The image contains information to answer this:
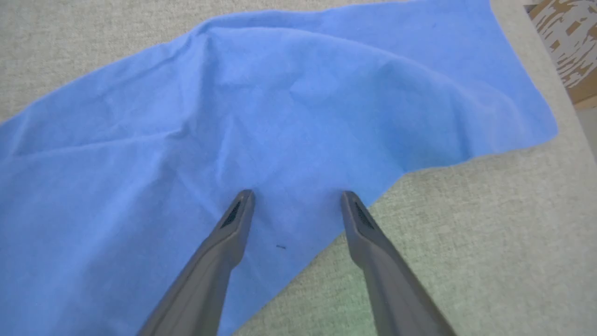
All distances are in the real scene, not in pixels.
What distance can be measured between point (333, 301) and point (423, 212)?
5.8 centimetres

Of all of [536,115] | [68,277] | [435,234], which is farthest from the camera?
[536,115]

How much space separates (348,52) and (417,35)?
6.6cm

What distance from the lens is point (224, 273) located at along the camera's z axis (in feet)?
0.238

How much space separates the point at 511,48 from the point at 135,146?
21.7 centimetres

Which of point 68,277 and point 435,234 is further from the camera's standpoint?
point 435,234

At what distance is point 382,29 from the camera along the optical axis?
0.415 ft

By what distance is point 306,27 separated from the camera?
0.120 meters

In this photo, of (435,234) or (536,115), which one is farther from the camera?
(536,115)

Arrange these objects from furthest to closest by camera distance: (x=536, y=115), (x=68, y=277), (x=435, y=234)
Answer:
1. (x=536, y=115)
2. (x=435, y=234)
3. (x=68, y=277)

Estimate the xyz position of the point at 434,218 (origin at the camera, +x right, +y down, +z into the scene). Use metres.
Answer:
(0.065, 0.024, 0.108)

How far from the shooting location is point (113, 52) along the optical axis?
0.108 meters

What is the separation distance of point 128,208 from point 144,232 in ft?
0.037

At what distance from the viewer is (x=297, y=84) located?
0.339 feet

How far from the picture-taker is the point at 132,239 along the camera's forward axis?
87mm

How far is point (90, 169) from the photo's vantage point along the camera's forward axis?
0.305ft

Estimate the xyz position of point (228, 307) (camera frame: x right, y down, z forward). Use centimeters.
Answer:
(-2.7, 5.6, 9.1)

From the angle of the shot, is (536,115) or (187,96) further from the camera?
(536,115)

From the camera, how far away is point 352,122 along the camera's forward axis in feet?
0.342

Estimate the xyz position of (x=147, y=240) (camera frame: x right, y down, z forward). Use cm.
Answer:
(-5.9, 2.9, 9.0)

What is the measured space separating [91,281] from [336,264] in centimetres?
9.5

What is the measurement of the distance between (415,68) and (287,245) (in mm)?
87

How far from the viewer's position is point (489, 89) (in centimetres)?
12.6
